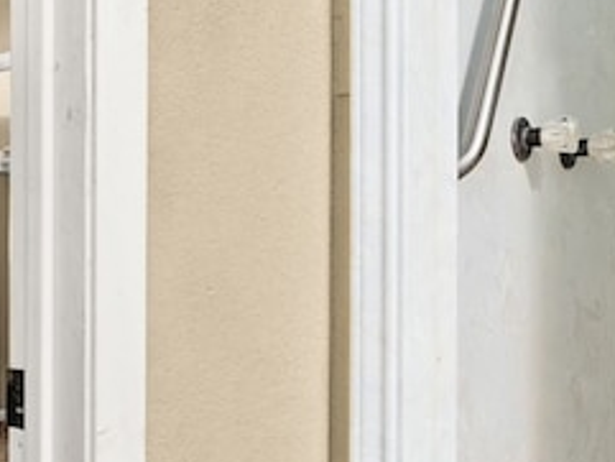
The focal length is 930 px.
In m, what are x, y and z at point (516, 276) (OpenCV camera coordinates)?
(0.34, 0.07, 1.65)

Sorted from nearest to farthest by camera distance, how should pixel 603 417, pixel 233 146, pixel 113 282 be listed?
1. pixel 113 282
2. pixel 233 146
3. pixel 603 417

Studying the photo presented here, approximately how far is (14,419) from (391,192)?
46cm

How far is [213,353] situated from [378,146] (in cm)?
29

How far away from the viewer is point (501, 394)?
62.9 inches

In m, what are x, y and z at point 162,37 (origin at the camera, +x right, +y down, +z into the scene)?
(-0.14, -0.18, 0.85)

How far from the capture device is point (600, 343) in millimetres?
1998

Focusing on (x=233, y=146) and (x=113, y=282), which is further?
(x=233, y=146)

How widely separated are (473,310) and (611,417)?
2.34 ft

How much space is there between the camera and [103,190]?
774mm

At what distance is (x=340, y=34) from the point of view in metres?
1.06

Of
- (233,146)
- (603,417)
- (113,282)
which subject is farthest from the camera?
(603,417)

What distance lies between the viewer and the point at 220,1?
92 centimetres

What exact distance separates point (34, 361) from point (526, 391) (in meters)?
1.09

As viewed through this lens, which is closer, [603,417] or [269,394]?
[269,394]

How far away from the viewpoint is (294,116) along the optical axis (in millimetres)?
1006

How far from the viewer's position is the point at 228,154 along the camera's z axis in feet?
3.03

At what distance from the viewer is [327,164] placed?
1.06m

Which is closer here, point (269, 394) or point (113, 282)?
point (113, 282)

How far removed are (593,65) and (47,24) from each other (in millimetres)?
1412

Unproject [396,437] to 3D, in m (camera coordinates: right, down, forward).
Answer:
(0.09, 0.22, 1.03)

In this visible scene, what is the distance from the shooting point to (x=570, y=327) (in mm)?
1853

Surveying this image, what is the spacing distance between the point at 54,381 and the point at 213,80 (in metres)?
0.33
